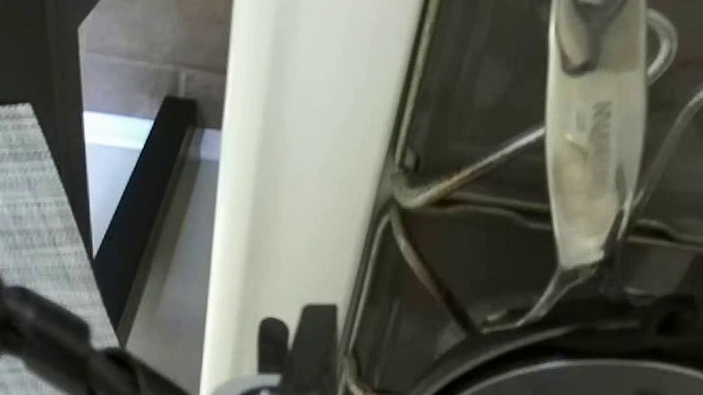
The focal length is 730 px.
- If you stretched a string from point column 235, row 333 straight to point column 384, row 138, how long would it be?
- 5.6 in
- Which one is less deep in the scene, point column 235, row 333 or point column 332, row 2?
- point column 332, row 2
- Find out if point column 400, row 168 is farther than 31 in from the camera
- no
